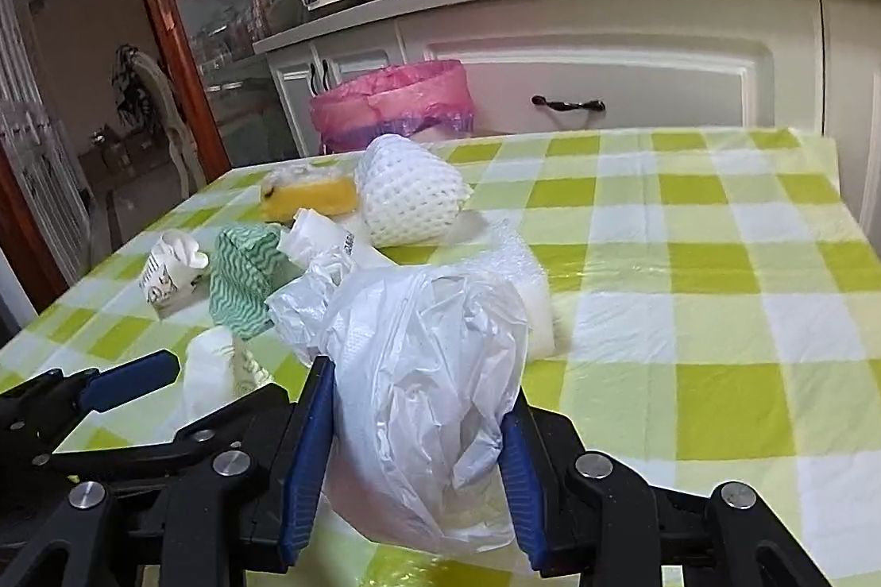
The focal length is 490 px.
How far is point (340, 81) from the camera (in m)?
1.178
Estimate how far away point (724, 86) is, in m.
0.458
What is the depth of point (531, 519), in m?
0.072
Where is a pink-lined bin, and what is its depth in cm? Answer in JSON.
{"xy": [390, 110], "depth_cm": 64.3}
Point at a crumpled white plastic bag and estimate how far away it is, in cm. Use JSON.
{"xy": [431, 403], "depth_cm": 9.6}
